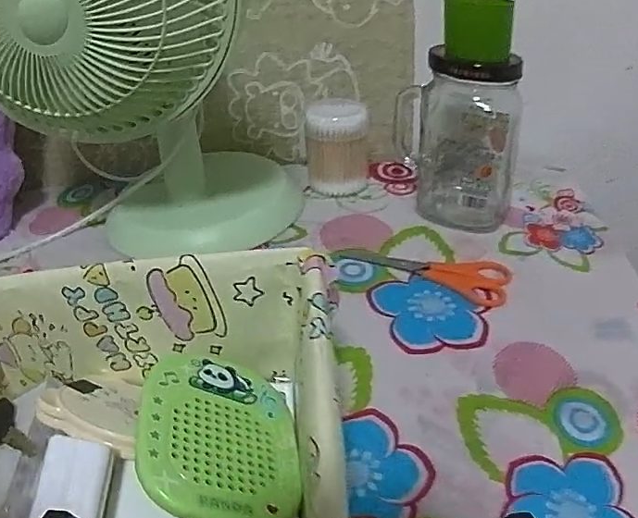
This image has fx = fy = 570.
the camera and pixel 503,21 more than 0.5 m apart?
no
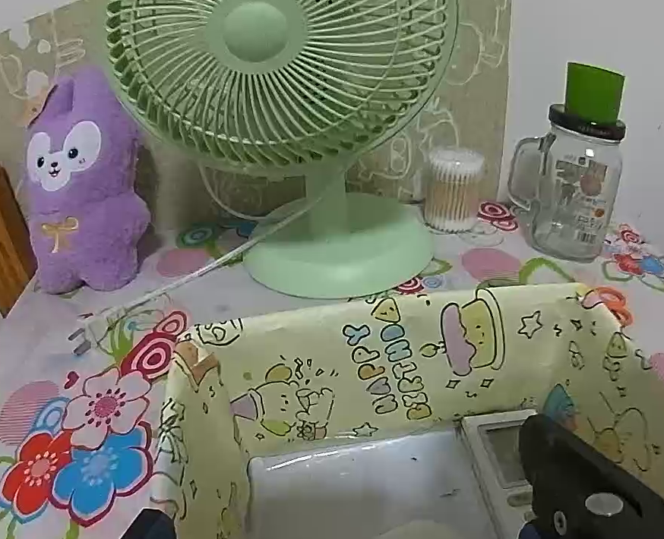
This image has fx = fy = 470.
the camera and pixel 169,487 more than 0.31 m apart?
no
